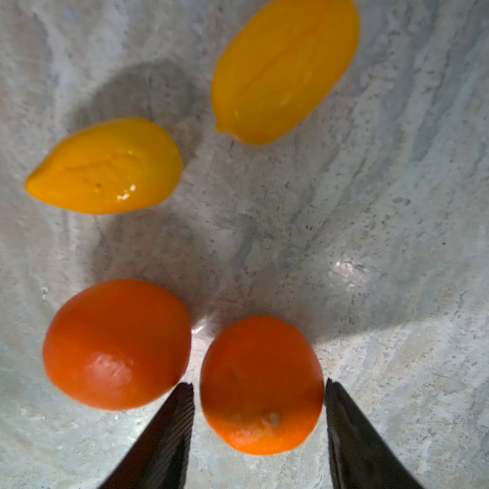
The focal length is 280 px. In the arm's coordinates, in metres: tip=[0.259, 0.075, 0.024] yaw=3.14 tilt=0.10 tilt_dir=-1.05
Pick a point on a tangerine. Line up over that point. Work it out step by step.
Tangerine: pixel (260, 382)
Where the gripper would land: (253, 398)
Gap right in the image ≈ 0.002 m
Gap up in the image ≈ 0.015 m
Image right, in the arm's axes = (cos(yaw), sin(yaw)) = (cos(3.14), sin(3.14)) = (-1.000, 0.002)
Image up, in the arm's axes = (-sin(yaw), cos(yaw)) = (-0.002, -1.000)
Move = gap right × image right + gap up × image up = 0.002 × (-1.000, 0.002) + 0.015 × (-0.002, -1.000) = (-0.002, -0.015) m
New position = tip + move = (0.259, 0.075) + (-0.002, -0.015) = (0.257, 0.060) m
Length of the move = √((-0.002)² + (-0.015)²) = 0.015 m
Lined up before the move (within 0.02 m)? 0.015 < 0.02, so yes
